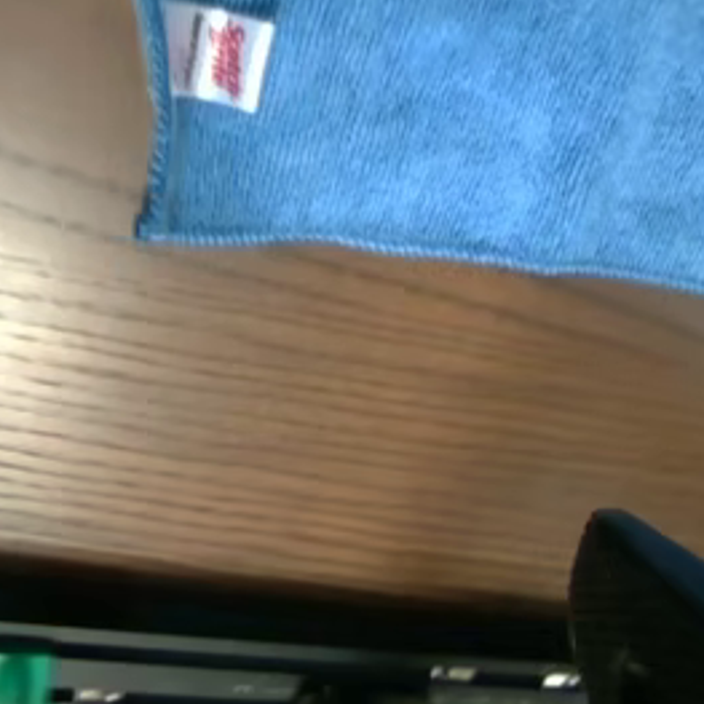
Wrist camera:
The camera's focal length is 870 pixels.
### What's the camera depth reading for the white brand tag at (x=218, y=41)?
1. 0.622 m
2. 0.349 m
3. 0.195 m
3. 0.195 m

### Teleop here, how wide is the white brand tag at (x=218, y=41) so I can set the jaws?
0.022 m

